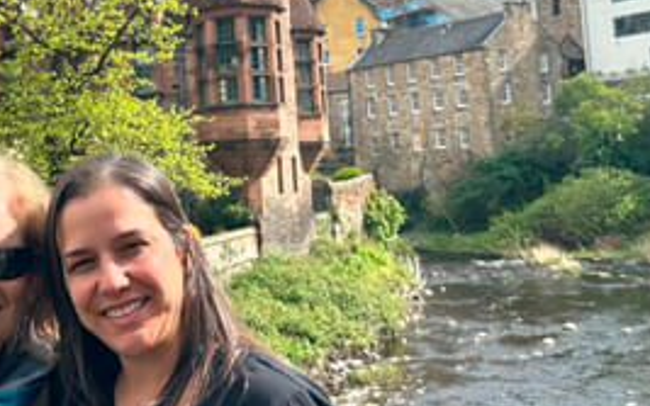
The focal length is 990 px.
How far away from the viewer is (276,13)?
32.9 meters

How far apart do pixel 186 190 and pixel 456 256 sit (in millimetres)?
24525

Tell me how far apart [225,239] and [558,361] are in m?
10.00

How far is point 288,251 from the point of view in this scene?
3506 centimetres

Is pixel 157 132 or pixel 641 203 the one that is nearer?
pixel 157 132

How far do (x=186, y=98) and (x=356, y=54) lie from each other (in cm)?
4108

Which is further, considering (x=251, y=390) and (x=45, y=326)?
(x=45, y=326)

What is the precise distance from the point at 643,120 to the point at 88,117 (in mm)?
38947

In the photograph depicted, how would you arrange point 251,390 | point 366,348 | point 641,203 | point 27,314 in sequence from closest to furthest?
point 251,390 → point 27,314 → point 366,348 → point 641,203

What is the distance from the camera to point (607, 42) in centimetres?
6256

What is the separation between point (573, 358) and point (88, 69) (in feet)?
46.1

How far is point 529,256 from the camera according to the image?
47014 mm

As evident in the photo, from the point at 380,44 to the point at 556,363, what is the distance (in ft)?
150

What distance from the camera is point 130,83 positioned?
2336 cm

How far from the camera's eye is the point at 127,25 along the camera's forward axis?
877 inches

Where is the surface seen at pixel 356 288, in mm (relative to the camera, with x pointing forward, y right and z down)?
(31769, 980, 2707)

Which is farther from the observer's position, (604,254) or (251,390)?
(604,254)

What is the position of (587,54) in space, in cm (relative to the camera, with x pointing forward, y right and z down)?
(6356, 1671, -951)

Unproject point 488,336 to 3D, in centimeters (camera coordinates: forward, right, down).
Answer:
(2881, 465, 382)

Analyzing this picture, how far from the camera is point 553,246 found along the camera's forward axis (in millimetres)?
48744

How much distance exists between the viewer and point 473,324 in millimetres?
30919

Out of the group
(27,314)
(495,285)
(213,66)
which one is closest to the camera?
(27,314)

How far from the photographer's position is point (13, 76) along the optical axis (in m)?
22.8
